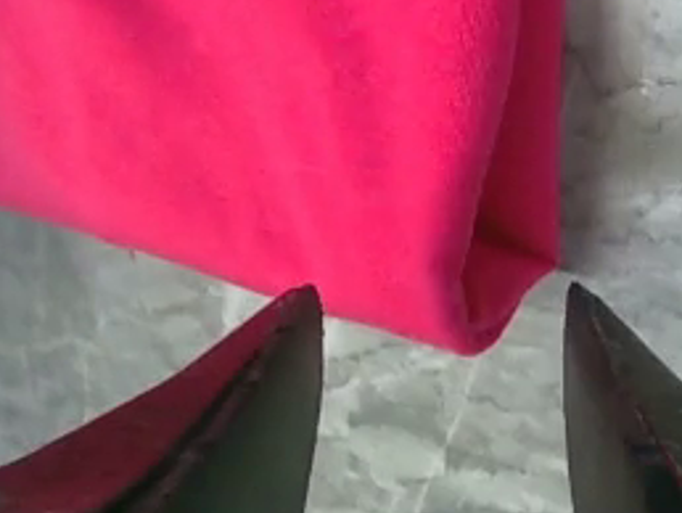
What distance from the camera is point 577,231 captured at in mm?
178

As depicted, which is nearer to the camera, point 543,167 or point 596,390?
point 596,390

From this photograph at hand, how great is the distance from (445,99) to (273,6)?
39 mm

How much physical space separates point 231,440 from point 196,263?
0.422 feet

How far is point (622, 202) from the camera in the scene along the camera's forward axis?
170 millimetres

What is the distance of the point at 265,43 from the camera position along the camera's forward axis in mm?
187

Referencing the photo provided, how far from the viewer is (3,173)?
259 mm

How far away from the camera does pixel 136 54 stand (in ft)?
0.693

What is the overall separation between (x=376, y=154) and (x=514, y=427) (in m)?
0.066

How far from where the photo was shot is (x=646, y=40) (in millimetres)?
156

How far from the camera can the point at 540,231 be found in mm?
174

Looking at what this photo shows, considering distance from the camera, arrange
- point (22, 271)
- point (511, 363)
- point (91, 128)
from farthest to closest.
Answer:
point (22, 271)
point (91, 128)
point (511, 363)

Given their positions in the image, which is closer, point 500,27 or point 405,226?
point 500,27

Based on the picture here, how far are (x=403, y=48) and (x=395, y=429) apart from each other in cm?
9.7

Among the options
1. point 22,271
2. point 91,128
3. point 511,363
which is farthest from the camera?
point 22,271

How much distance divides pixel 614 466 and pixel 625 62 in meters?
0.089

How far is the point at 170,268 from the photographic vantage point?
0.877 ft

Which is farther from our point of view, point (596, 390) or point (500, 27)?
point (500, 27)

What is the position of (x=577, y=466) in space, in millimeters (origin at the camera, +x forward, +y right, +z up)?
(123, 28, -25)

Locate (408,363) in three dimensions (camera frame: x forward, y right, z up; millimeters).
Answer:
(221, 15, -22)

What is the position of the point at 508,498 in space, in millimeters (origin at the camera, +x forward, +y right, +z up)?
(216, 35, -50)

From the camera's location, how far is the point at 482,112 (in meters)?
0.160
